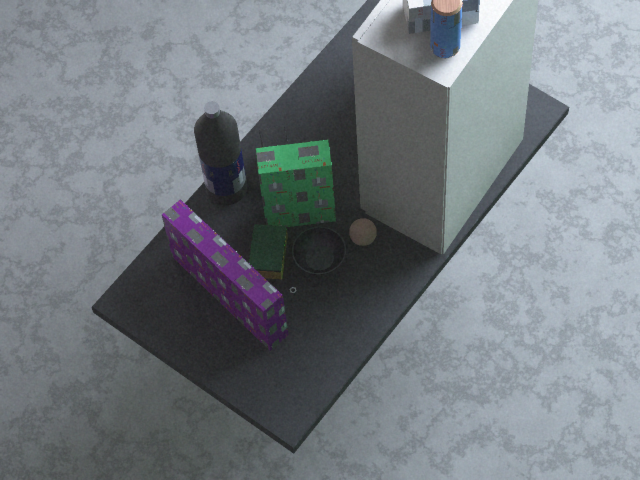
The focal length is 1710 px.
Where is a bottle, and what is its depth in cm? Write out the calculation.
Position in the image: (220, 155)
Edges: (199, 156), (240, 149)
Size in the image = √((240 − 199)² + (156 − 149)²) = 42 px
Real size ≈ 8.5 cm
Distance = focal length × real size / size in the image = 1710 × 8.5 / 42 = 346.1 cm
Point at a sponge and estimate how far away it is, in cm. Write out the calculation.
Position in the image: (268, 250)
Edges: (251, 249), (285, 253)
Size in the image = √((285 − 251)² + (253 − 249)²) = 34 px
Real size ≈ 7.0 cm
Distance = focal length × real size / size in the image = 1710 × 7.0 / 34 = 352.1 cm
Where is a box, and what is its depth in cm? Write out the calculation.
Position in the image: (226, 275)
Edges: (162, 214), (288, 334)
Size in the image = √((288 − 162)² + (334 − 214)²) = 174 px
Real size ≈ 34.8 cm
Distance = focal length × real size / size in the image = 1710 × 34.8 / 174 = 342.0 cm
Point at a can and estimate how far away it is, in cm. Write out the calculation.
Position in the image: (445, 27)
Edges: (431, 29), (460, 29)
Size in the image = 460 − 431 = 29 px
Real size ≈ 5.0 cm
Distance = focal length × real size / size in the image = 1710 × 5.0 / 29 = 294.8 cm
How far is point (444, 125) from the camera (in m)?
3.091
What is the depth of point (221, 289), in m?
3.415
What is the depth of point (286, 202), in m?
3.482
